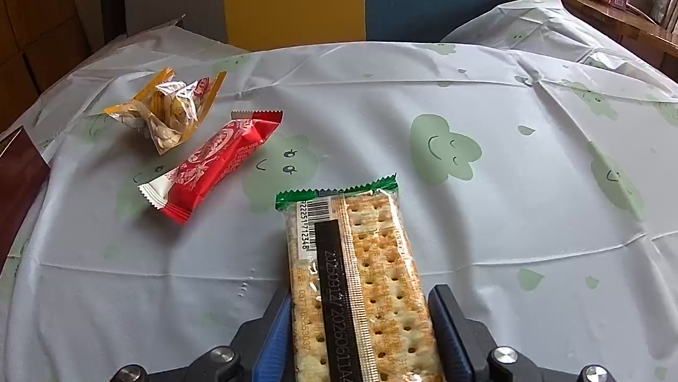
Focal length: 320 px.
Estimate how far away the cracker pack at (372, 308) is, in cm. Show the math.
Actual size ≈ 4.6 cm
Edges: (292, 327), (423, 297)
Apparent size = √((423 - 292)² + (327 - 297)²) = 134 px
Depth = focal length × actual size / apparent size = 320 × 4.6 / 134 = 11.0 cm
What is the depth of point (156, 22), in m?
0.707
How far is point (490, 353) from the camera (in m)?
0.077
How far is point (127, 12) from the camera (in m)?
0.676
